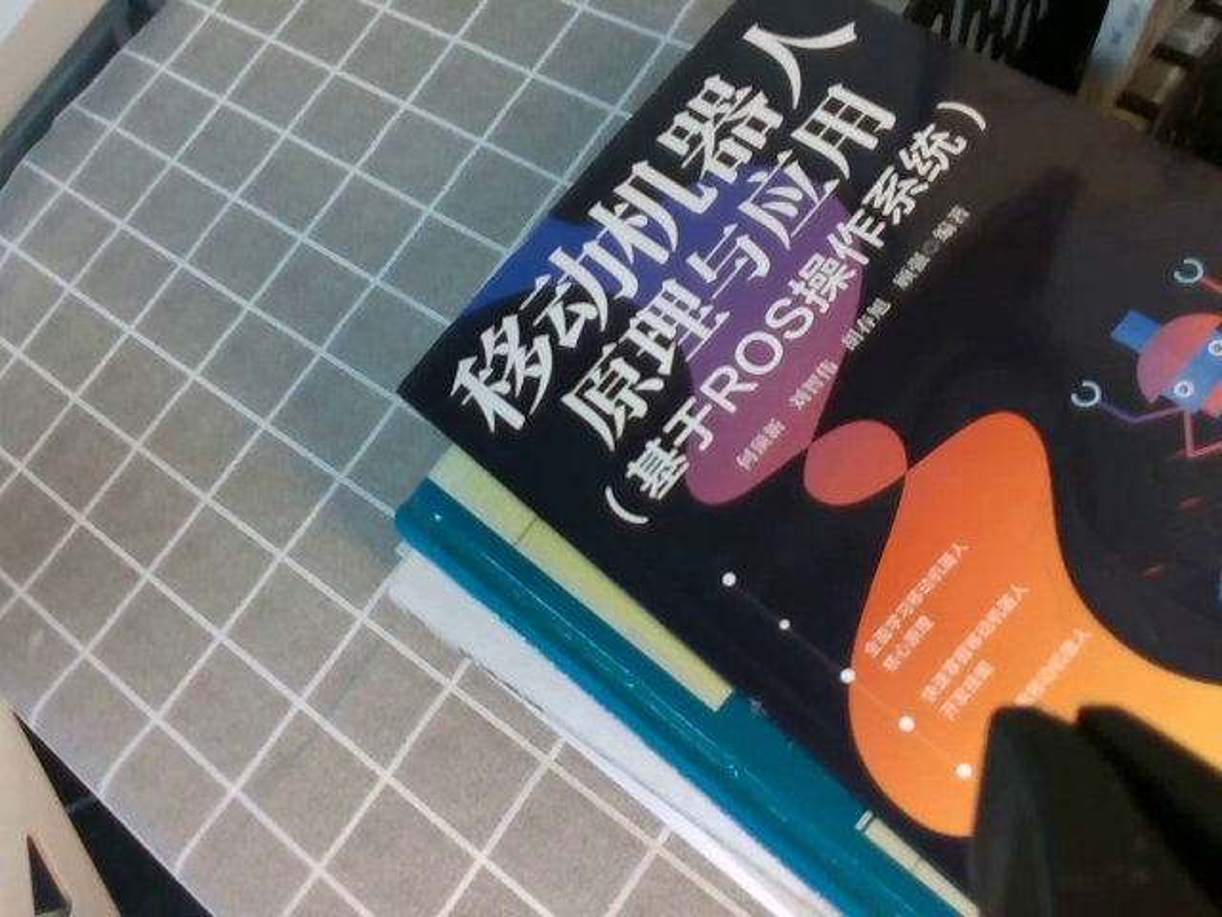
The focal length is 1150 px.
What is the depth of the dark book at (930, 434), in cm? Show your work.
Physical size ≈ 17.3 cm
Opposite edges: (722, 671), (1177, 155)
Size in pixels = √((1177 - 722)² + (671 - 155)²) = 688 px
Distance = focal length × physical size / size in pixels = 1150 × 17.3 / 688 = 28.9 cm
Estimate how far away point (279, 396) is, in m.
0.483
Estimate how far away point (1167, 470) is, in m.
0.268
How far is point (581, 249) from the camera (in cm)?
34.2
